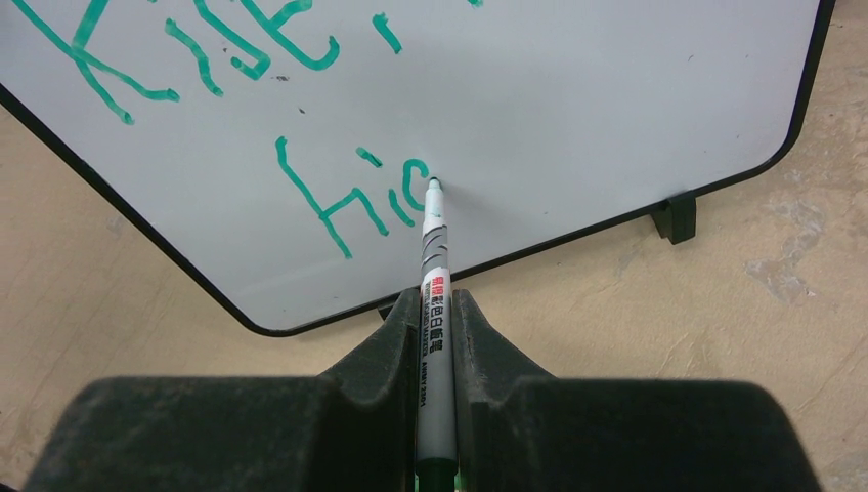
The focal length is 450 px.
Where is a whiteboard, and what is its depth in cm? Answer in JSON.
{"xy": [260, 118], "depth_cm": 17.0}
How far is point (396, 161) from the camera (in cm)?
19.1
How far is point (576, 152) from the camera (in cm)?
19.9
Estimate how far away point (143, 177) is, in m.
0.179
